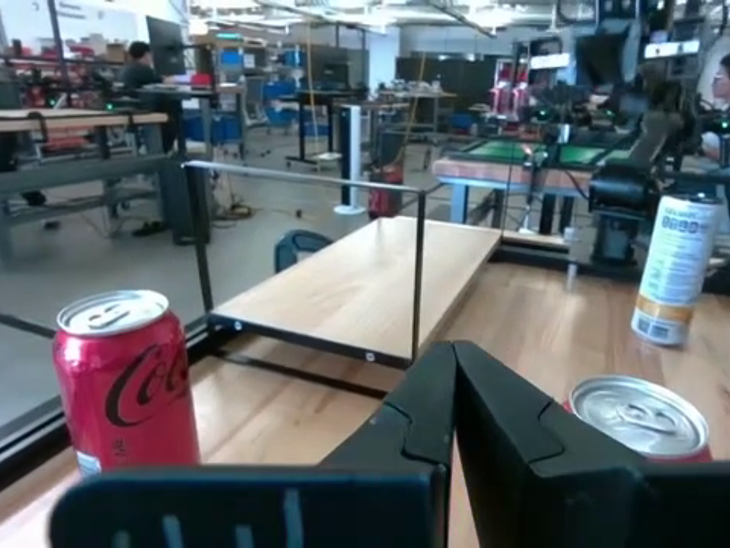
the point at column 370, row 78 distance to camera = 184 inches
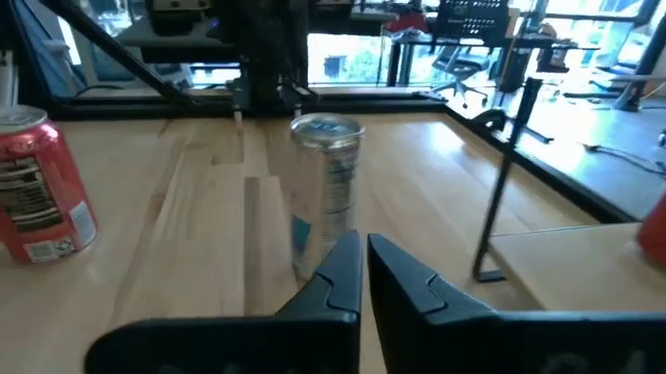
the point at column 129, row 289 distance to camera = 11 inches
